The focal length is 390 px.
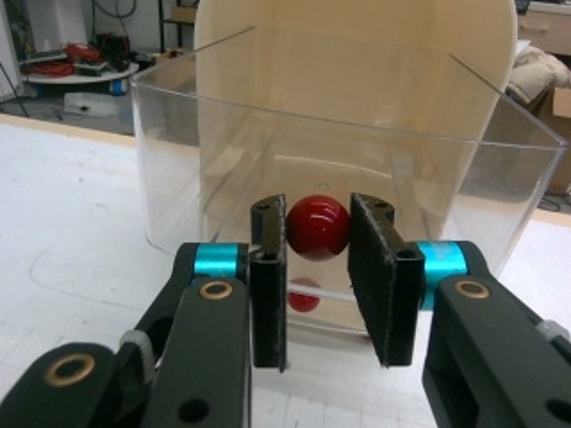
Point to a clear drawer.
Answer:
(195,150)

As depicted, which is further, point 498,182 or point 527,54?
point 527,54

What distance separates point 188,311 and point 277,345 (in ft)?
0.087

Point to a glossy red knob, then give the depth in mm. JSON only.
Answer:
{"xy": [314, 225], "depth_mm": 105}

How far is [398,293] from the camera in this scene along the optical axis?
78 millimetres

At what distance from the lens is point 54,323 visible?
22.8cm

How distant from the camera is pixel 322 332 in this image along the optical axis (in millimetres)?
246

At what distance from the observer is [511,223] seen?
10.6 cm

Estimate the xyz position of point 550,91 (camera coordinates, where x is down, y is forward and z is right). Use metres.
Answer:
(-0.523, 1.667, 1.132)

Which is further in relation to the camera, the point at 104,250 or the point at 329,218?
the point at 104,250

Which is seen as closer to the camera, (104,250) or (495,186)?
(495,186)

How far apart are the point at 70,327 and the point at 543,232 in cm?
41.7

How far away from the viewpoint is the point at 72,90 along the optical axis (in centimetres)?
239.5

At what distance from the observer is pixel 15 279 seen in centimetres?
25.4

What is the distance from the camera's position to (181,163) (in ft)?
0.408

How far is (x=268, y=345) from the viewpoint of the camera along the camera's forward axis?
0.083 meters

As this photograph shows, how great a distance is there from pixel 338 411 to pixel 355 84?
0.701 ft

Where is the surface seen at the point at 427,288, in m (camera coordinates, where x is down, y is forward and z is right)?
(0.015, 0.080, 0.029)

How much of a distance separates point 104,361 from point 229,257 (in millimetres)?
34
